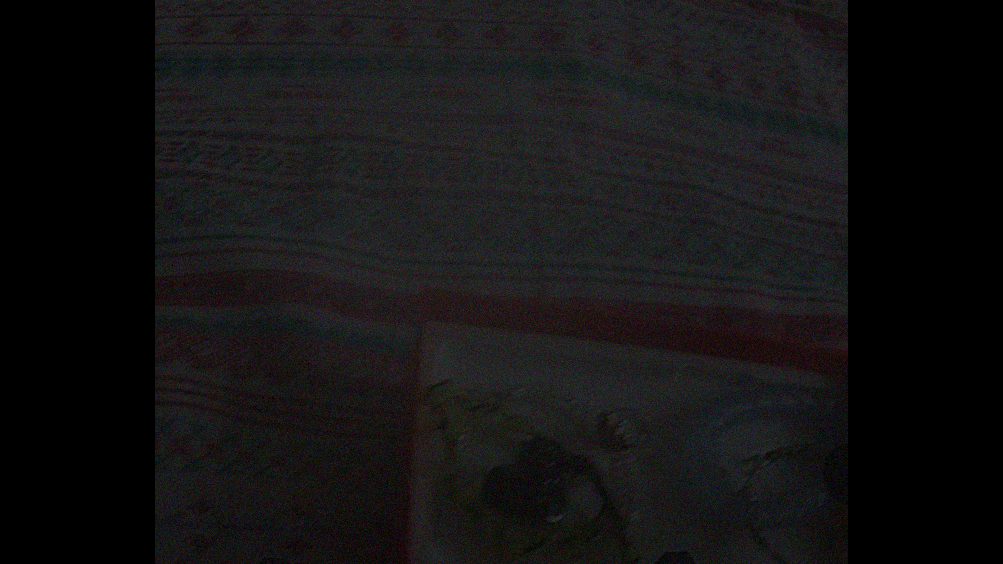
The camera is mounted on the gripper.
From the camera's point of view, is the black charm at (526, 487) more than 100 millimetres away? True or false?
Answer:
True
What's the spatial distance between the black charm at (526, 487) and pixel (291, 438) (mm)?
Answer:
Roughly 91 millimetres
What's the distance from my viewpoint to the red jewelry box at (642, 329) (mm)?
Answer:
Roughly 222 millimetres
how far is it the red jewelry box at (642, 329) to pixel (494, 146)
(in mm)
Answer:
Roughly 138 millimetres
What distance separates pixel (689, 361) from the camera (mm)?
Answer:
Roughly 228 millimetres
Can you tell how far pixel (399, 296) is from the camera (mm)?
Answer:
Roughly 264 millimetres
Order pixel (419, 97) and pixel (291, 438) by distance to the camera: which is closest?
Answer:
Pixel (291, 438)
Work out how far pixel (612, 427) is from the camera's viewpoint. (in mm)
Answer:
Roughly 205 millimetres
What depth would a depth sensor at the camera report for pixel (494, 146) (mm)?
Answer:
Roughly 320 millimetres
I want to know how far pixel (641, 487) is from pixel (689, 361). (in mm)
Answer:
Roughly 52 millimetres
